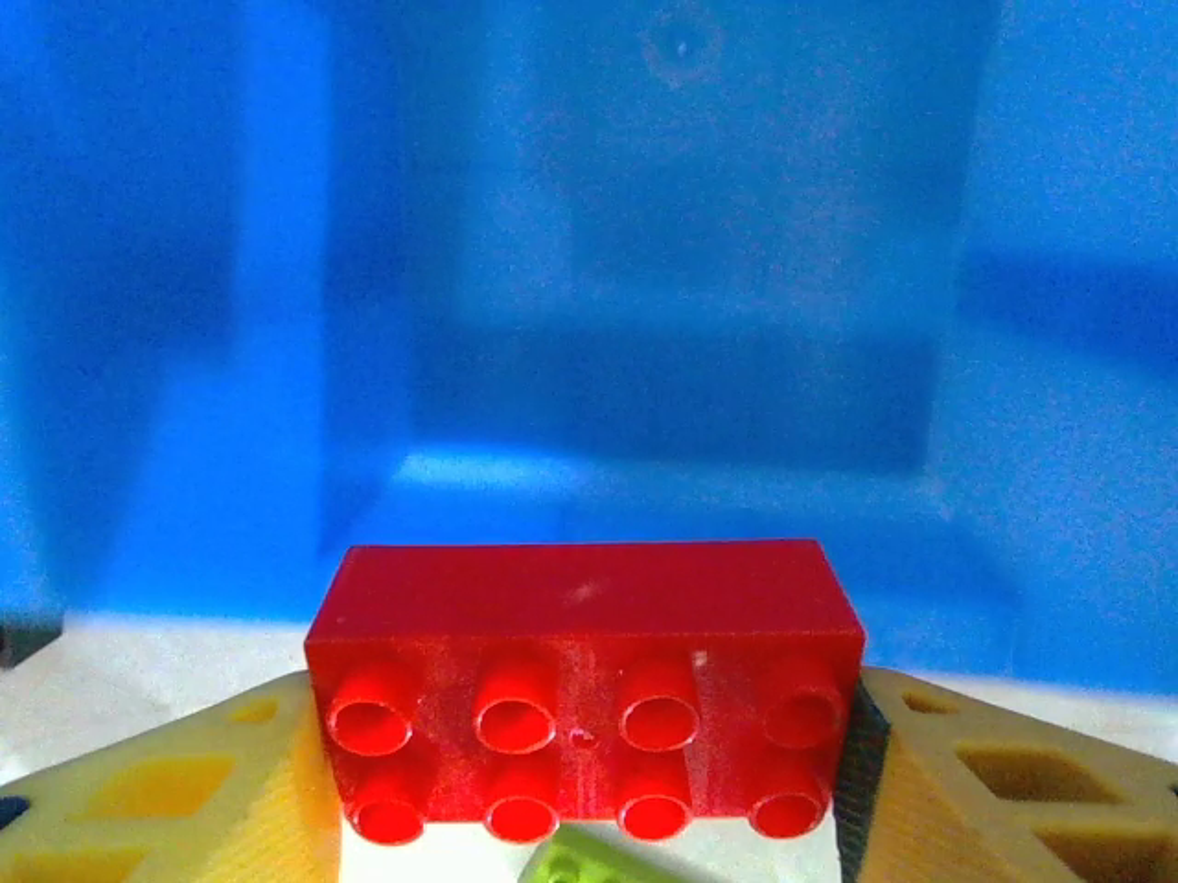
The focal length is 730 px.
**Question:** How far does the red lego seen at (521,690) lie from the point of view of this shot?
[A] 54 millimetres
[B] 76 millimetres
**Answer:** [B] 76 millimetres

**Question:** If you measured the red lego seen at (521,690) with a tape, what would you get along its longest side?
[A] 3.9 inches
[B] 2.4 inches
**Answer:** [B] 2.4 inches

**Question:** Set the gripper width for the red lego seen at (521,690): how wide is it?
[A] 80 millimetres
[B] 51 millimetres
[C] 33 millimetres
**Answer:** [C] 33 millimetres

